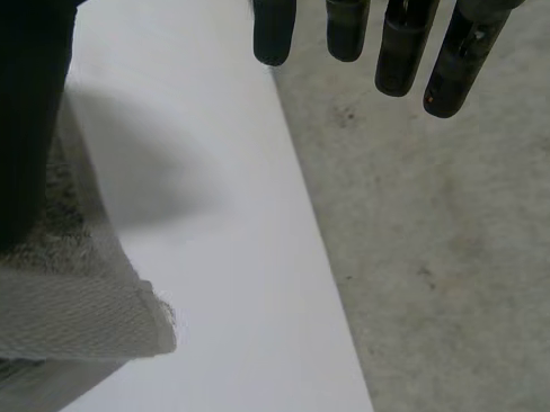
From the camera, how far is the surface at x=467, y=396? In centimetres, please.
55.5 cm
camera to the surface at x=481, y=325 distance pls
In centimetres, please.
53.9 cm
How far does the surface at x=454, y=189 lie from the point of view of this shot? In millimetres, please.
531 mm
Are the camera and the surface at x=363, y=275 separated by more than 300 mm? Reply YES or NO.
YES
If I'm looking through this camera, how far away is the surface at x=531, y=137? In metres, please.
0.495 m
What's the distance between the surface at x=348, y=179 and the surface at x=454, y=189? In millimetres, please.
127 mm
